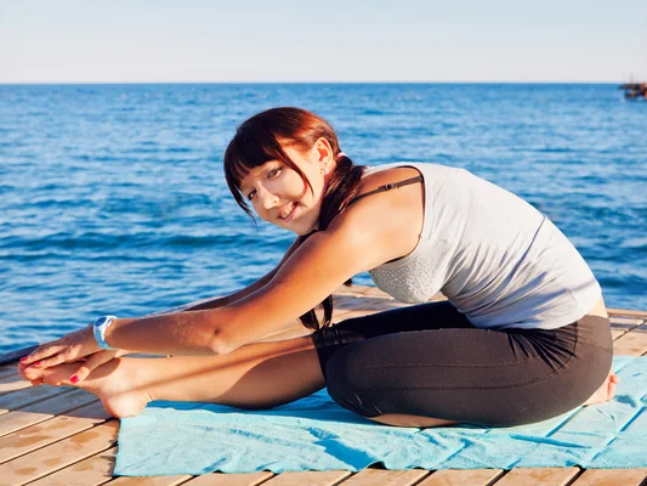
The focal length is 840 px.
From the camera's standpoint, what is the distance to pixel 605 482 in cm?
234

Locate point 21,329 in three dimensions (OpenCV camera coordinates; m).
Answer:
(-2.80, 0.80, 7.79)

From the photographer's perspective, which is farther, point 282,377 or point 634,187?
point 634,187

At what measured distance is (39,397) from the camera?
10.8 ft

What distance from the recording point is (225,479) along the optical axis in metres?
2.42

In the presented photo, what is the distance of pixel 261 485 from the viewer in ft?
7.82

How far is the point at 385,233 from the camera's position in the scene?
2.37 m

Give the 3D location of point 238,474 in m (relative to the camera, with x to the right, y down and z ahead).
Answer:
(-0.25, 0.68, 2.46)

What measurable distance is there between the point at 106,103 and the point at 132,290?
57423 millimetres

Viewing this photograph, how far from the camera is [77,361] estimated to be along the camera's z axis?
285 centimetres

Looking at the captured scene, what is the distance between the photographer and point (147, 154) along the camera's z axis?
26.6m

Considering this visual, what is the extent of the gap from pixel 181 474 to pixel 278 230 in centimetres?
1132

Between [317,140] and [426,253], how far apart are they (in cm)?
46

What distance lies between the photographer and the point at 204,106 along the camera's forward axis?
2334 inches

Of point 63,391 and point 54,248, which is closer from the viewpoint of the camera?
point 63,391

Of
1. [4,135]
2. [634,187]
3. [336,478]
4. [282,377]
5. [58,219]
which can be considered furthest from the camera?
[4,135]

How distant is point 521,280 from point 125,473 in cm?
131

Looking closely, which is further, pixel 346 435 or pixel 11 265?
pixel 11 265

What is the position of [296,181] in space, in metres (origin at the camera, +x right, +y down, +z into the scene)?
(-0.08, -0.18, 2.47)

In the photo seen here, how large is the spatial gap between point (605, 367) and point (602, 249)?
33.4 ft

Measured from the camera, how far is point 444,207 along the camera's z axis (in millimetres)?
2470

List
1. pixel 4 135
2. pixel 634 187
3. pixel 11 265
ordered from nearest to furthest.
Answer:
pixel 11 265 → pixel 634 187 → pixel 4 135

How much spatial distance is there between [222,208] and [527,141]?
18.8m
